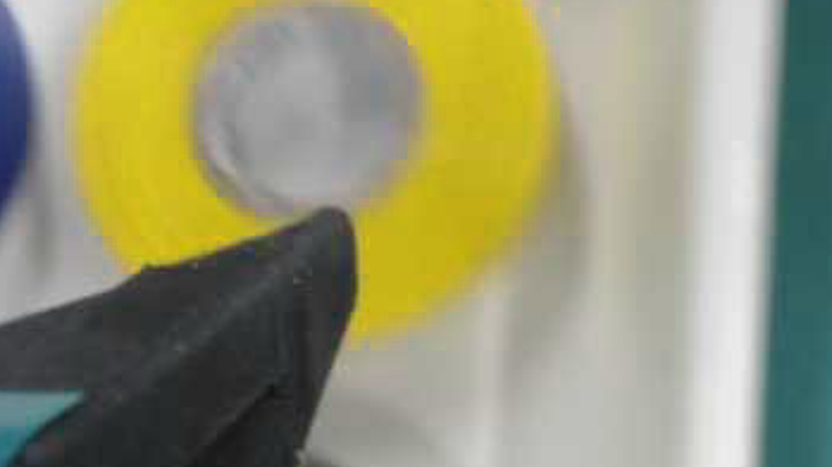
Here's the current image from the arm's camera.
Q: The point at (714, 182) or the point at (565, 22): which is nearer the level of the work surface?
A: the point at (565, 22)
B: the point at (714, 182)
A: A
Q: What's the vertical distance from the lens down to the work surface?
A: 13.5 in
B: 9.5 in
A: B
